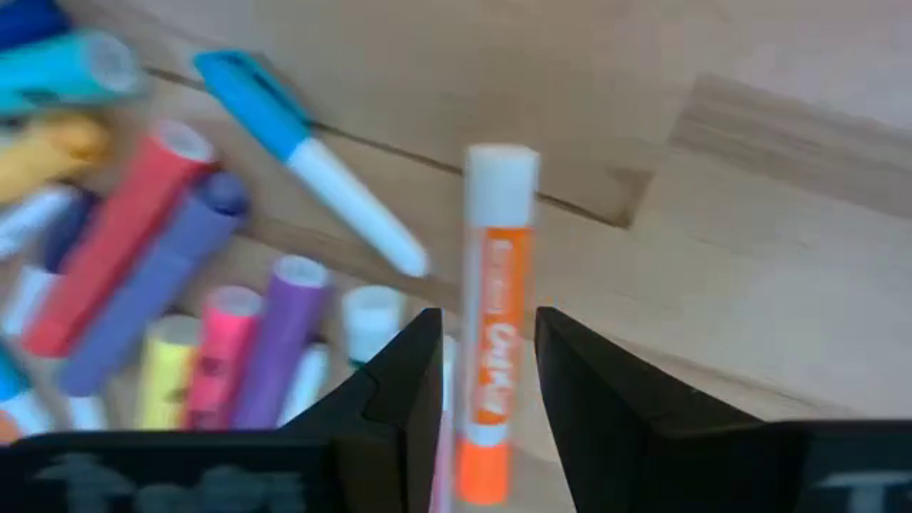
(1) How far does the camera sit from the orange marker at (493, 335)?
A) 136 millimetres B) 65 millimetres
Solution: A) 136 millimetres
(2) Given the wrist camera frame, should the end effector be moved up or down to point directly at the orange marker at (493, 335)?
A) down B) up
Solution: A) down
